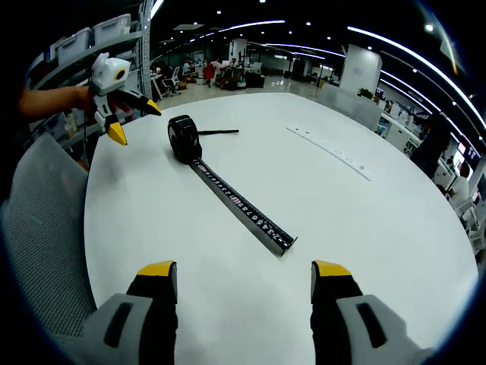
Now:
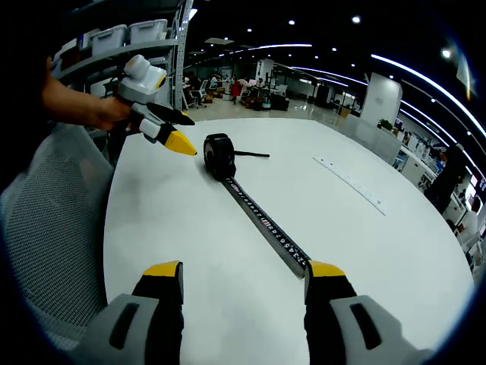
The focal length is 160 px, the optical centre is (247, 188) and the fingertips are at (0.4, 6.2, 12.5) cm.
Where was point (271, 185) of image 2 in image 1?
[241, 161]
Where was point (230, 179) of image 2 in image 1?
[197, 160]
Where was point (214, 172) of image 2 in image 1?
[179, 155]
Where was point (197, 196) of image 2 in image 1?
[167, 183]
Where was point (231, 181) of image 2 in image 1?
[198, 162]
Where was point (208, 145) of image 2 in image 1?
[171, 129]
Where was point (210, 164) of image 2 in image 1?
[176, 148]
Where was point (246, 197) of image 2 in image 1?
[213, 176]
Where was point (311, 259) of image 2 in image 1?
[289, 234]
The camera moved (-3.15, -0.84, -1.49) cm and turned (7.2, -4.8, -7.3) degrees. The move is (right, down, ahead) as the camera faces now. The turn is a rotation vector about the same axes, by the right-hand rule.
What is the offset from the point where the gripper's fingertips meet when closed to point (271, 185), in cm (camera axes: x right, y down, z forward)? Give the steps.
In image 1: (241, 161)
Lens distortion: small
Corrected for the turn = (241, 161) rotated by (-7.2, 4.8, 7.3) degrees = (257, 182)
Parallax in x = 257 - 271 = -14 px
Pixels from centre = 257 - 247 = 10 px
Depth = (focal length * move right - pixels from centre * move ahead) / parallax = (160 * (-3.15) - 10 * (-1.49)) / (-14) = (-504 - (-14.9)) / (-14) = -489.1 / (-14) = 34.9 cm
Right of the camera = (x - centre x) * depth / focal length = (271 - 247) * 34.9 / 160 = 5.2 cm
Down from the camera = (y - centre y) * depth / focal length = (185 - 188) * 34.9 / 160 = -0.7 cm
From the fingertips = (right, down, depth) - fingertips = (5.2, -0.7, 34.9) - (0.4, 6.2, 12.5) = (4.8, -6.9, 22.4) cm
Would closing now pinch that exact spot? no
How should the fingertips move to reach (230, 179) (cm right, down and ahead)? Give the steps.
In image 1: (197, 160)
Lens distortion: too large to triangulate
Depth by eye ~ 32.8 cm
Right of the camera = (x - centre x) * depth / focal length = (230 - 247) * 32.8 / 160 = -3.5 cm
Down from the camera = (y - centre y) * depth / focal length = (179 - 188) * 32.8 / 160 = -1.8 cm
From the fingertips = (right, down, depth) - fingertips = (-3.5, -1.8, 32.8) - (0.4, 6.2, 12.5) = (-3.9, -8.0, 20.3) cm
Would closing now pinch that exact spot? no
